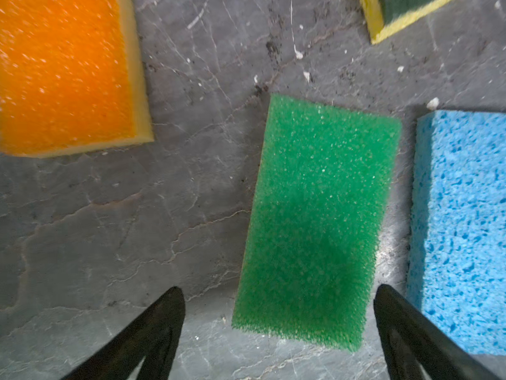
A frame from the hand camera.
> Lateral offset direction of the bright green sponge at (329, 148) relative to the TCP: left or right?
right
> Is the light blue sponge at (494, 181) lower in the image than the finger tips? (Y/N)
N
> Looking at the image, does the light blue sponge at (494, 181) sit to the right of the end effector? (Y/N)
Y
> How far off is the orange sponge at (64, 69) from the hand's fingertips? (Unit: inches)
5.8 inches
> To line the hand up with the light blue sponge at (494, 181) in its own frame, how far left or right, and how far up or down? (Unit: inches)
right by 4.3 inches, up by 1.5 inches
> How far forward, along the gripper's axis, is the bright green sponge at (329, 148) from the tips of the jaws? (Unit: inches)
1.5 inches
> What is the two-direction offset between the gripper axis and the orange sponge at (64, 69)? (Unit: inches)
left by 4.2 inches, up by 3.4 inches
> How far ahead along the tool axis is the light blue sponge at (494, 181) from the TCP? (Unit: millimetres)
35 millimetres
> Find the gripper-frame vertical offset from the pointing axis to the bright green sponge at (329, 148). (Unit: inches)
up by 2.1 inches
